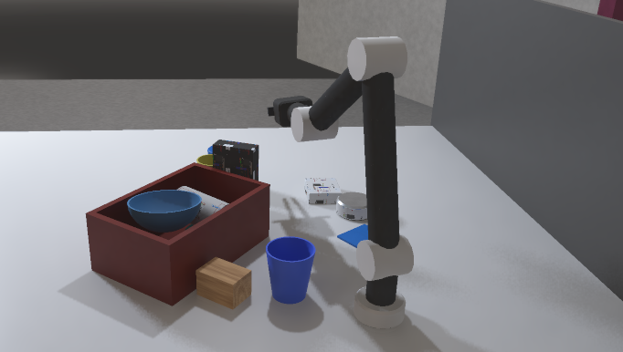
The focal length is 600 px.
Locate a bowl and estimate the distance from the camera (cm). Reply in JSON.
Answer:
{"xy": [164, 204], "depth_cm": 117.4}

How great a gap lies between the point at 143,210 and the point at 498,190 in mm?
891

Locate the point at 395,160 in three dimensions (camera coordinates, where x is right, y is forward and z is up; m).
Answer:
(0.132, 0.957, 0.024)

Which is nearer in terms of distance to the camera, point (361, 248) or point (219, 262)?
point (361, 248)

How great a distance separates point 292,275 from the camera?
1.025 metres

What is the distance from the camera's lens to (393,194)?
961 millimetres

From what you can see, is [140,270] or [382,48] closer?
[382,48]

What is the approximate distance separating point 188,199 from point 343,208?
0.363 meters

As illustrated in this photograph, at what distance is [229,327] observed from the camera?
99.0 centimetres

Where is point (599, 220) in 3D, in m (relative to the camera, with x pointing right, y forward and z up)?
(0.549, 1.175, -0.084)

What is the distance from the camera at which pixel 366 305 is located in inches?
39.60

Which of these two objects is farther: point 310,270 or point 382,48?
point 310,270

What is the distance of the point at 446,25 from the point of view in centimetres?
186.5

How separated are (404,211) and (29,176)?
930 millimetres

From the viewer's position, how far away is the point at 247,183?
1.242 metres

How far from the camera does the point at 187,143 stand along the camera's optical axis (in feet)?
5.758

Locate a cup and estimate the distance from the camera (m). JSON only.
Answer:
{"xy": [290, 273], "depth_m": 1.022}

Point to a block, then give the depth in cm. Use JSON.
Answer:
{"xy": [224, 283], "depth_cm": 102.4}

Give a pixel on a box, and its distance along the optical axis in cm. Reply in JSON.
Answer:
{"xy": [322, 190], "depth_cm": 143.3}

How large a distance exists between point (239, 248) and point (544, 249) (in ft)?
2.082

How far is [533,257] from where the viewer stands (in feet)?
4.093
